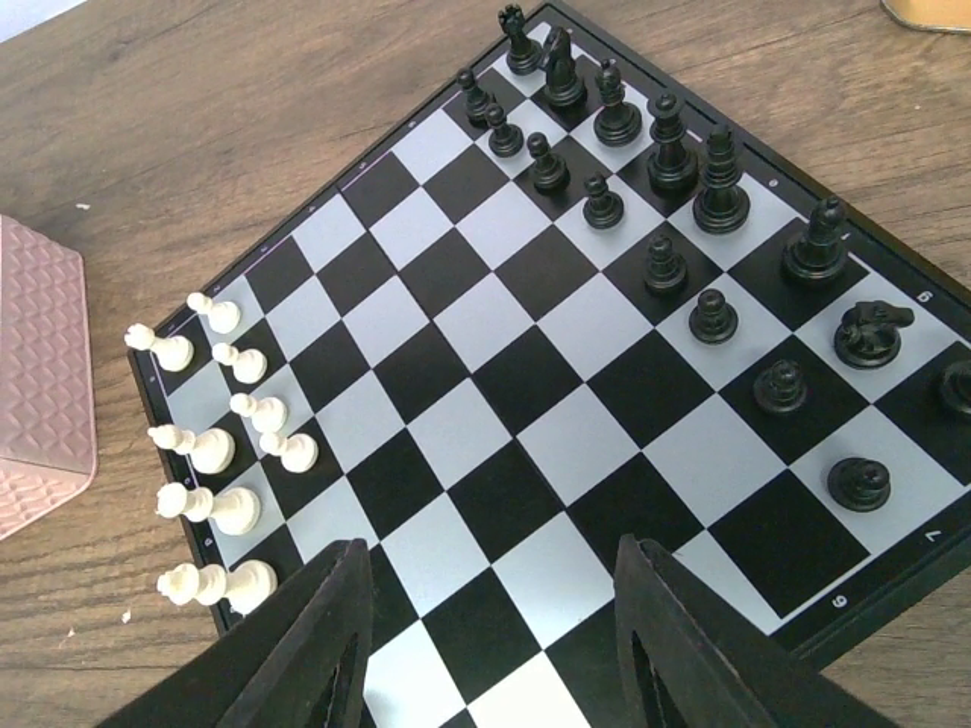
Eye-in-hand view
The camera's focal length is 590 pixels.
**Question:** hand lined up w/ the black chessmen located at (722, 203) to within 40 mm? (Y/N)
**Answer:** N

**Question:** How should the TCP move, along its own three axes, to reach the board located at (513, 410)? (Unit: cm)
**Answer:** 0.8 cm right / 3.7 cm down / 12.0 cm forward

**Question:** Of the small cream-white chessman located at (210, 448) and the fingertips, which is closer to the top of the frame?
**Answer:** the small cream-white chessman located at (210, 448)

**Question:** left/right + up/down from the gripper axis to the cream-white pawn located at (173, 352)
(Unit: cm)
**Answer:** 15.3 cm left / 4.3 cm down

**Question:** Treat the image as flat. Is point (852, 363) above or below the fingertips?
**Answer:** above

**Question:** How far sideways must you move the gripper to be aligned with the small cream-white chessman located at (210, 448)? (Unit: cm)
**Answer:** 12.0 cm left

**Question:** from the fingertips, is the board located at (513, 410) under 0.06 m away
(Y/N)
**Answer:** N

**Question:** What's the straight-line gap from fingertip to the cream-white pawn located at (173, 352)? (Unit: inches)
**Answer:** 9.6 in

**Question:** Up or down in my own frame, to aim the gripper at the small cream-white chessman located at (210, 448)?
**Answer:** down

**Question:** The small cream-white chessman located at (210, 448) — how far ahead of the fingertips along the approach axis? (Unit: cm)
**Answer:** 13.9 cm

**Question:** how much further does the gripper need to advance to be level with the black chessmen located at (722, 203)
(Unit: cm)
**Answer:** 13.8 cm

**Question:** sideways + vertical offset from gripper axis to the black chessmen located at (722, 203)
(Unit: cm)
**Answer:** 8.0 cm right / 3.5 cm up

